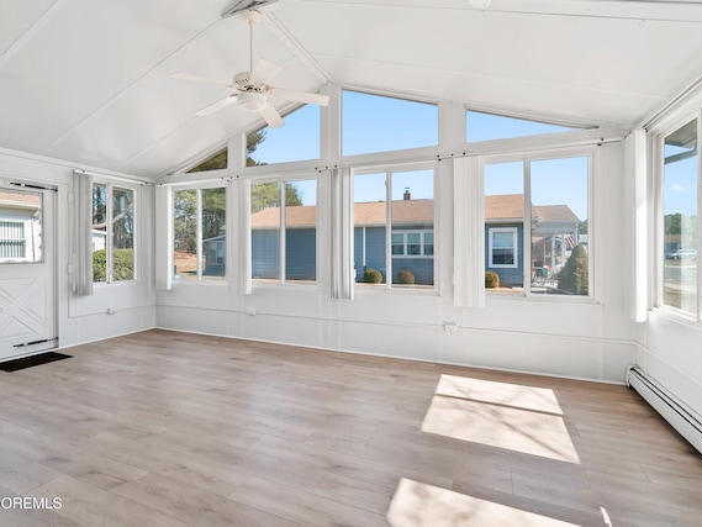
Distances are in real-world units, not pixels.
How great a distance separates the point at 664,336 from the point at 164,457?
3.93m

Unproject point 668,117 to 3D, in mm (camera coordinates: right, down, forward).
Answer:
(2541, -1169, 3275)

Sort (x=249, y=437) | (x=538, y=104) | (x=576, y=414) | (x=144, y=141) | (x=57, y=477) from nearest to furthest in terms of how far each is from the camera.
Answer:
(x=57, y=477), (x=249, y=437), (x=576, y=414), (x=538, y=104), (x=144, y=141)

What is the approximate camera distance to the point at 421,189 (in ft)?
15.8

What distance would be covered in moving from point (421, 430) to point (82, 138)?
497 cm

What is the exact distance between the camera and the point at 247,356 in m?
4.86

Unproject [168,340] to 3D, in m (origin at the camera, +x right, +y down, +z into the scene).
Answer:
(-2.66, 1.11, 5.63)

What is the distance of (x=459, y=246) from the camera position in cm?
445

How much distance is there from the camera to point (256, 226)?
5687 mm

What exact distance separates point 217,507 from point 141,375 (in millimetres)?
2517

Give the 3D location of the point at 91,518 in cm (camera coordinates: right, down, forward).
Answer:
(-129, 127, 190)

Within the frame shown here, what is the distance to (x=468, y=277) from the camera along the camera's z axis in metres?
4.43

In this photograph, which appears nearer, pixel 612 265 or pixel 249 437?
pixel 249 437

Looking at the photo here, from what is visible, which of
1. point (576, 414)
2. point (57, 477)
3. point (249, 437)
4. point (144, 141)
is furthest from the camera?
point (144, 141)

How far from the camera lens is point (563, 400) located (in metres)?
3.56

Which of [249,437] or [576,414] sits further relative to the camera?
[576,414]

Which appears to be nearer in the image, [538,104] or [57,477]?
[57,477]

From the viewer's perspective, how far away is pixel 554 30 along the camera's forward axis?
9.11ft

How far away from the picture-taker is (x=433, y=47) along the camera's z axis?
11.5 feet

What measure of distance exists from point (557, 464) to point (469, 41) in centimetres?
316

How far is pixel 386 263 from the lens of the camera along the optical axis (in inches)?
196

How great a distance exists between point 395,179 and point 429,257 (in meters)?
1.06

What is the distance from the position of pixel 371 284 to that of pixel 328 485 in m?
3.03
